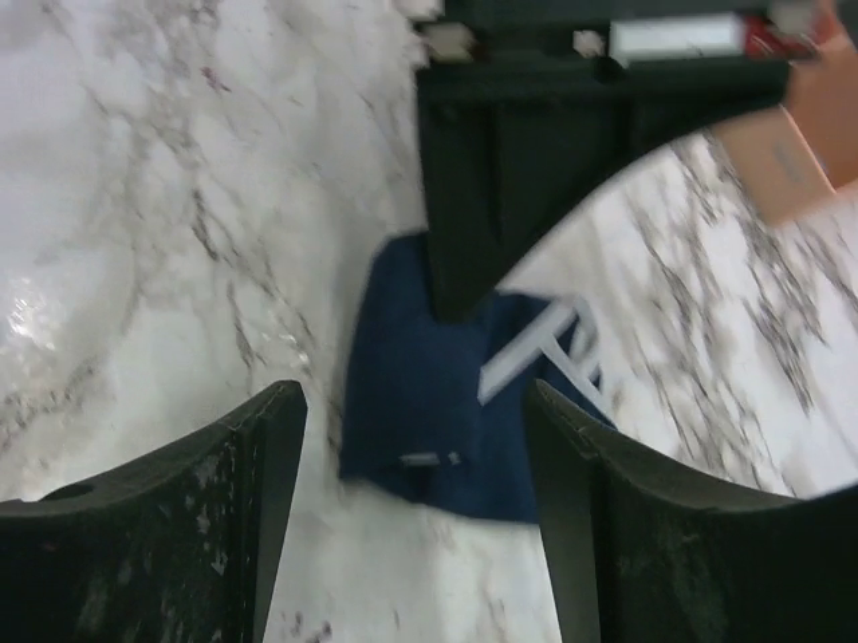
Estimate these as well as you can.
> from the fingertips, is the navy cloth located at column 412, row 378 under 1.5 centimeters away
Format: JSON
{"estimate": false}
